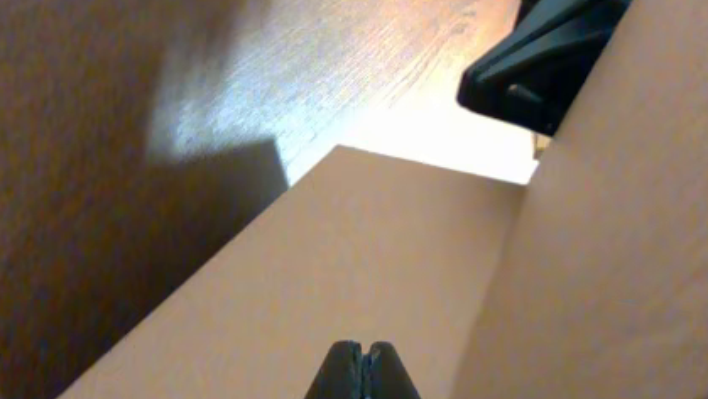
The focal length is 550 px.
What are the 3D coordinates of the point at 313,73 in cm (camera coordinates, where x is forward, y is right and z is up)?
(30.8, -2.3, 7.1)

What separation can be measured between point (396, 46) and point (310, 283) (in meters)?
0.276

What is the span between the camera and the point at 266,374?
14.6cm

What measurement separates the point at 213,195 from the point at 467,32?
0.406 m

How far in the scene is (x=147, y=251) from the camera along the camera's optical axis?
0.213 m

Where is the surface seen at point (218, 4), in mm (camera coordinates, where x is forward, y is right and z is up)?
(236, -59, 85)

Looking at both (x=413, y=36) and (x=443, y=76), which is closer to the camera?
(x=413, y=36)

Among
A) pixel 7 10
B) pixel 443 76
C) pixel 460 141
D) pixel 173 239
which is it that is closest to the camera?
pixel 7 10

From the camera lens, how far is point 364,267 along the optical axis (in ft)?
0.582

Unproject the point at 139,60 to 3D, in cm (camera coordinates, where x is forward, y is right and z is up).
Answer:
(20.2, -7.9, 5.2)

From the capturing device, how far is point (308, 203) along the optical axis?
213 millimetres

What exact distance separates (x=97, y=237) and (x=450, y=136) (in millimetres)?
396

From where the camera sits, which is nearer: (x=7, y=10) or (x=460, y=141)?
(x=7, y=10)

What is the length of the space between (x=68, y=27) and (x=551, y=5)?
0.183 m

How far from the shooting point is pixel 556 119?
0.750ft

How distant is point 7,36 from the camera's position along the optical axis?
16.0cm

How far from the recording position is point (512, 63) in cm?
20.6

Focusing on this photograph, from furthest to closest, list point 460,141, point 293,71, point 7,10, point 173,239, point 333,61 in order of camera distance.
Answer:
point 460,141, point 333,61, point 293,71, point 173,239, point 7,10

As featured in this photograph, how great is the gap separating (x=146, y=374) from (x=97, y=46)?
11.0 cm

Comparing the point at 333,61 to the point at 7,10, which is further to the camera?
the point at 333,61

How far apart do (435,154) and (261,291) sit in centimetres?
34.9

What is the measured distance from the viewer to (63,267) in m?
0.182

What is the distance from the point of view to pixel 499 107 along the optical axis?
21.6cm
